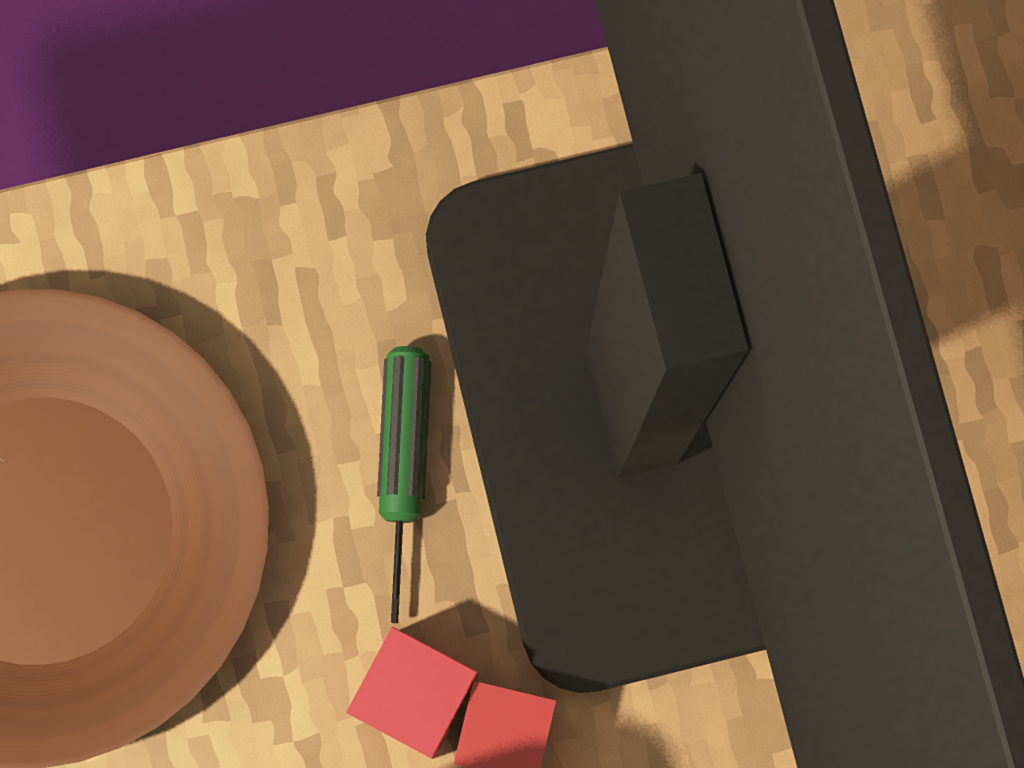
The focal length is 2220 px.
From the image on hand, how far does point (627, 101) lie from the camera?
80.4 centimetres

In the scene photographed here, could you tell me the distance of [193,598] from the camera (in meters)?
0.906

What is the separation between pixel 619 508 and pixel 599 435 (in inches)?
1.24

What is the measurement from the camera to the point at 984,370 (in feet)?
3.064

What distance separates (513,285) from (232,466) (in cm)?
13.9

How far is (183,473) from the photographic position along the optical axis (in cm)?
91.8

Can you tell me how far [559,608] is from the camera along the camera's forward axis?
0.907 meters

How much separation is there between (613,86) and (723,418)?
24.6 centimetres

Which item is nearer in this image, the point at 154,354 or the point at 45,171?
the point at 154,354

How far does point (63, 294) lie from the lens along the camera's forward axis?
0.913 m

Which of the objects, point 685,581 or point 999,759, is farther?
point 685,581

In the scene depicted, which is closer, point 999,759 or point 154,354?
point 999,759

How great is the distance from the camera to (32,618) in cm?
91.2

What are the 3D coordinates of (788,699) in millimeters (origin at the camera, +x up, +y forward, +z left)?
(-108, 760, -95)

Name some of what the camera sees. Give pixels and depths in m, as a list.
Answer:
- monitor (778, 377): 0.618 m

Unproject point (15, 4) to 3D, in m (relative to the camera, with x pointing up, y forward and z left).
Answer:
(0.304, 1.777, 0.398)

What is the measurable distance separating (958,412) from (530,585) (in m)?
0.195

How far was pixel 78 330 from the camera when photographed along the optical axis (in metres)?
0.917
